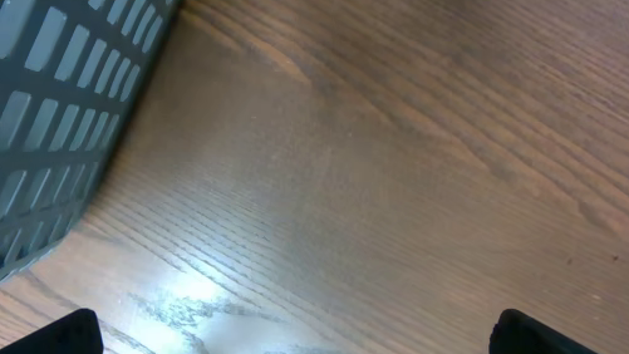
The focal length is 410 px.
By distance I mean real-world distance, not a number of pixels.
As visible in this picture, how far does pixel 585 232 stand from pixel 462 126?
138 mm

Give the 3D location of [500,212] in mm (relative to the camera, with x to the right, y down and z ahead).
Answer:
(153, 30, 344)

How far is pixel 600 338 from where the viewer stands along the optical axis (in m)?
0.352

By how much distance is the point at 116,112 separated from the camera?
27.2cm

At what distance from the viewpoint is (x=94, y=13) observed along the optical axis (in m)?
0.185

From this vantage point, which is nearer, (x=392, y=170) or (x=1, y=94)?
(x=1, y=94)

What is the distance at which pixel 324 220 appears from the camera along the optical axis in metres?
0.336

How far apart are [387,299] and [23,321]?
0.308 m

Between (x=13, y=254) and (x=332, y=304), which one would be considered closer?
(x=13, y=254)

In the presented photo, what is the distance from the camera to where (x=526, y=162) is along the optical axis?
34.4cm

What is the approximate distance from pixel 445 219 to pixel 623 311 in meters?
0.173

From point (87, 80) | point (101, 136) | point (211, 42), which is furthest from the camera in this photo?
point (211, 42)

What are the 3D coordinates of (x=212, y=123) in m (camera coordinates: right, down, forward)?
(-0.083, -0.043, 0.329)

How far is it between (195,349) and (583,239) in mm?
338

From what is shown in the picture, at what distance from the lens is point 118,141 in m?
0.326

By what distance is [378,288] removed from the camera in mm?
340

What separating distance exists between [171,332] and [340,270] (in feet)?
0.497

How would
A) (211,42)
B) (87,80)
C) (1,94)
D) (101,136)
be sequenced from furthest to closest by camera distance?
(211,42), (101,136), (87,80), (1,94)

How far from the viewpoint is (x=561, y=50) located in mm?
343

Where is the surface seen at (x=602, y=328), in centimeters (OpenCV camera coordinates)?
(24.3, 12.8, 35.1)

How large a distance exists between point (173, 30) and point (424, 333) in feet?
1.064

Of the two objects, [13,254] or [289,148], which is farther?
[289,148]

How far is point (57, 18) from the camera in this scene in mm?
159
